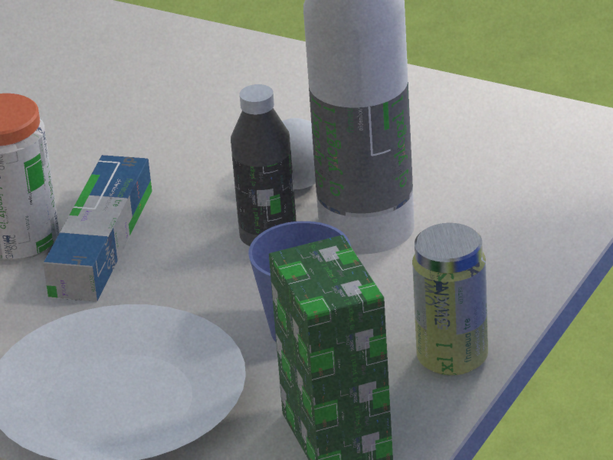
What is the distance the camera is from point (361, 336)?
75.10 inches

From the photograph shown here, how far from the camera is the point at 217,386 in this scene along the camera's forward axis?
205.9 centimetres

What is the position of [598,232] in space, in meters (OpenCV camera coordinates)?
(0.265, 0.002, 2.233)

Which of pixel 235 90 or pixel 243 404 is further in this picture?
pixel 235 90

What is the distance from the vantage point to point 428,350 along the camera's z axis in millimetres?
2061

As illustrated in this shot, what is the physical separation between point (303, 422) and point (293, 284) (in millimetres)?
130

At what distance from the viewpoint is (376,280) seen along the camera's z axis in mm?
2194

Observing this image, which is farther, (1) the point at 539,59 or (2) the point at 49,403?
(1) the point at 539,59

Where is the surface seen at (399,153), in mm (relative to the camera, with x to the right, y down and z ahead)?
(83, -68, 2186)

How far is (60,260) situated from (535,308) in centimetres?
42.1

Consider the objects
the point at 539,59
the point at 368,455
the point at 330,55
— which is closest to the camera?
the point at 368,455

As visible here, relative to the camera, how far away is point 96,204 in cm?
225.2

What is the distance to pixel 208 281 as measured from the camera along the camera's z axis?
2208 millimetres

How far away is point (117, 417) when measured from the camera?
80.62 inches

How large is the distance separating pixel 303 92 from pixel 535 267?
38.4cm

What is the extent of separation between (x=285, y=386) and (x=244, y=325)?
6.03 inches

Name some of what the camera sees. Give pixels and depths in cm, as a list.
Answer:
- plate (119, 383): 208.6 cm
- box (98, 228): 221.9 cm

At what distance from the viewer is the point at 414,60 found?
4212mm
